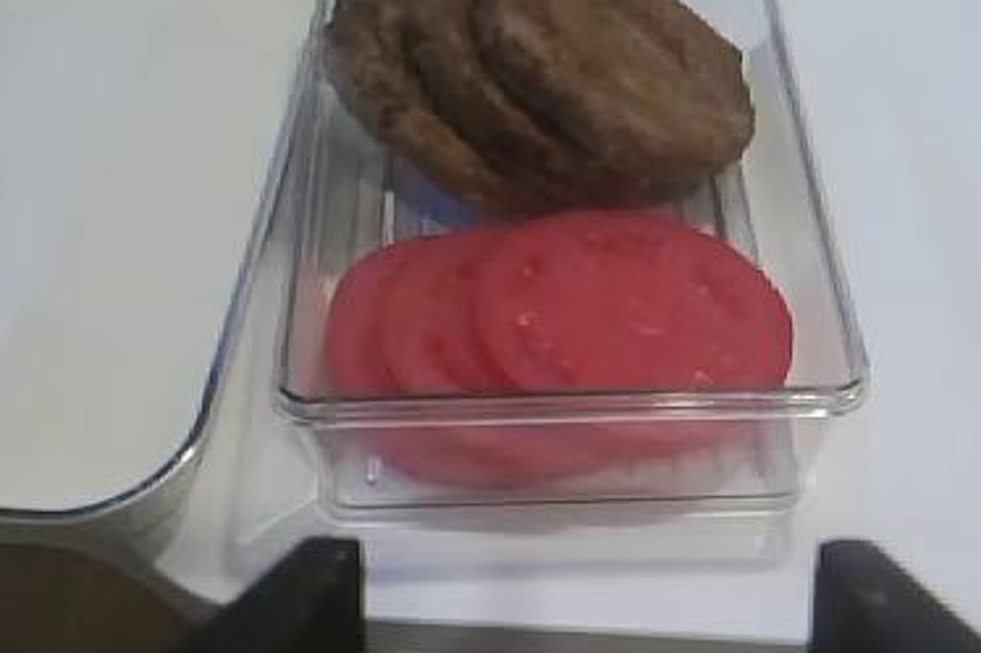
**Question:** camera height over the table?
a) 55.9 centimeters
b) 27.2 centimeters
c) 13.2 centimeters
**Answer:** b)

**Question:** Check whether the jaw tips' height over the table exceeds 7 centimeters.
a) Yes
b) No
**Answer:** a)

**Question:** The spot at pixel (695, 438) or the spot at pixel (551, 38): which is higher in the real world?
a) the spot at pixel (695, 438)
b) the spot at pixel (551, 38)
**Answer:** b)

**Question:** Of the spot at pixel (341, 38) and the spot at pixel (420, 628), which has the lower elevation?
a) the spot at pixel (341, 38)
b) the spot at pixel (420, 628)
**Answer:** b)

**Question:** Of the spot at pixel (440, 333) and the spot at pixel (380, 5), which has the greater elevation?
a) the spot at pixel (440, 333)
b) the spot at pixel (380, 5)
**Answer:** b)

